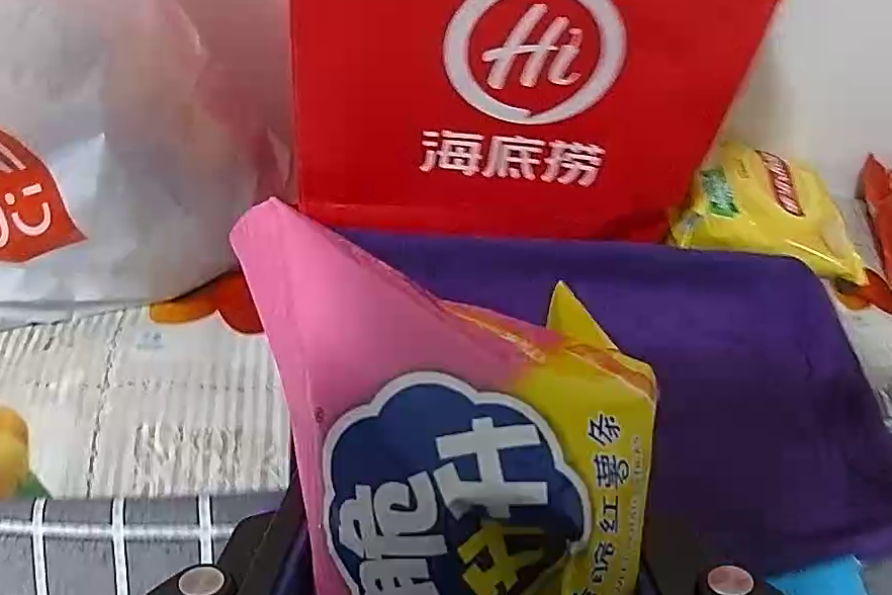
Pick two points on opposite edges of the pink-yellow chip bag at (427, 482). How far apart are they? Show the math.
Physical size ≈ 4.7 cm
Edge pixels: (304, 504), (649, 444)
Apparent size = sqrt((649 - 304)^2 + (504 - 444)^2) = 350 px
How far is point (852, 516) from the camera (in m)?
0.29
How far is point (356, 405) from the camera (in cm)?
7.9
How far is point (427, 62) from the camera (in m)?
0.27
